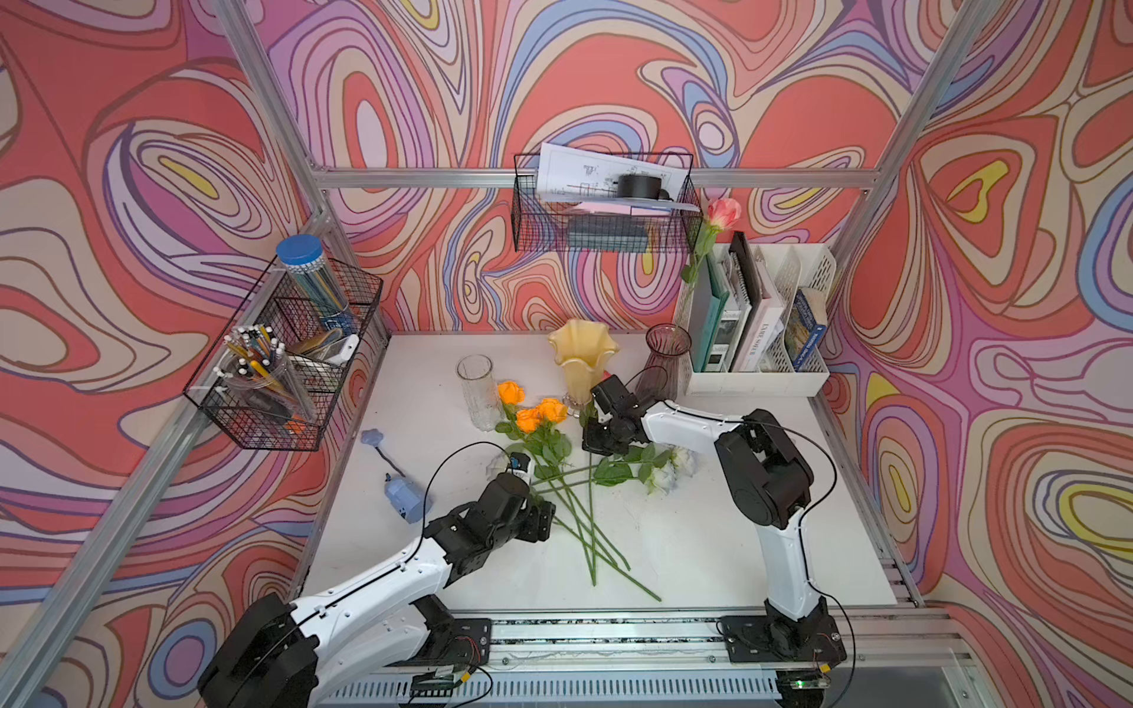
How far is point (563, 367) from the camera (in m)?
0.881
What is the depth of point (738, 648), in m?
0.737
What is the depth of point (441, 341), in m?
1.252
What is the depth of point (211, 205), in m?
0.672
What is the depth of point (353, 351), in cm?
73.5
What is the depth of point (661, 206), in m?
0.840
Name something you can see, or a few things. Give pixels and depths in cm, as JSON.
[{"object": "blue small box", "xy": [803, 334], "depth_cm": 103.0}, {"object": "clear cup of pens", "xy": [254, 360], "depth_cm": 57.5}, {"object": "black wire pen basket", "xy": [277, 378], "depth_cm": 63.1}, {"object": "white printed paper sheets", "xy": [563, 172], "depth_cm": 86.9}, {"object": "black tape roll", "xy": [645, 186], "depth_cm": 83.7}, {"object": "white book", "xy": [768, 317], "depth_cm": 91.6}]
